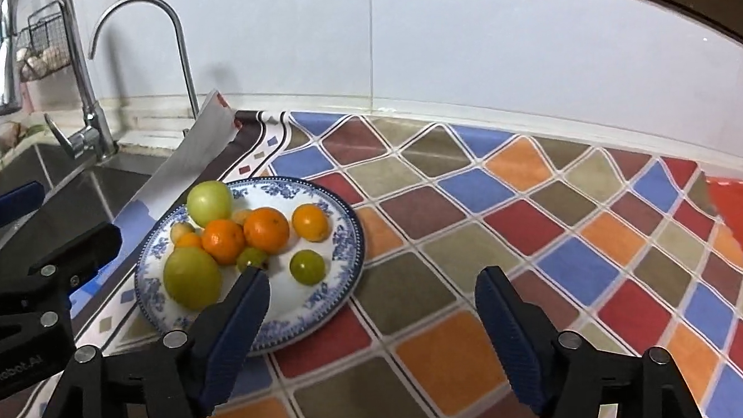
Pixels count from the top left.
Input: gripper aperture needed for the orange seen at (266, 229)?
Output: Something like 4.1 centimetres.
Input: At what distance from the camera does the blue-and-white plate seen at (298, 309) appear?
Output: Somewhere near 24.3 centimetres.
